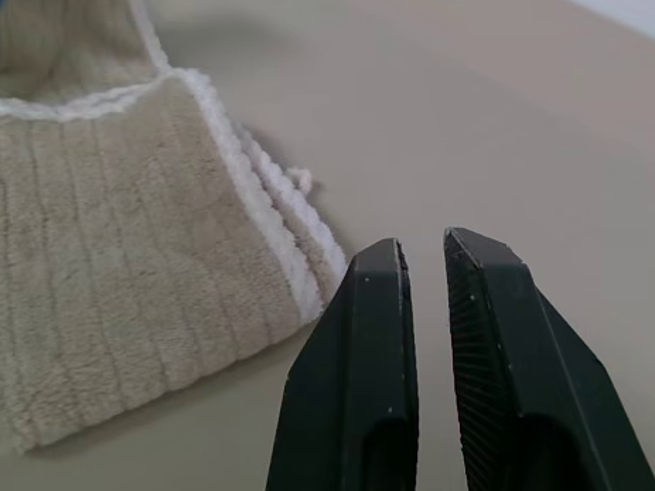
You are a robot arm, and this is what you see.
distance camera the towel @ (x=106, y=268) -> 171 millimeters
Please give distance of the towel @ (x=106, y=268) from pixel (x=184, y=270). -> 23 millimeters
i need the depth for pixel (x=524, y=370) -> 61 millimeters
For this image, determine the depth of pixel (x=4, y=154). -> 189 millimeters
In terms of distance from the camera, does pixel (x=256, y=269) exceed pixel (x=361, y=360)? Answer yes or no. -> yes
From this vantage point, how far off is pixel (x=102, y=317)? -> 164 millimeters
Looking at this photo, what's the depth of pixel (x=184, y=270)? -> 173 millimeters
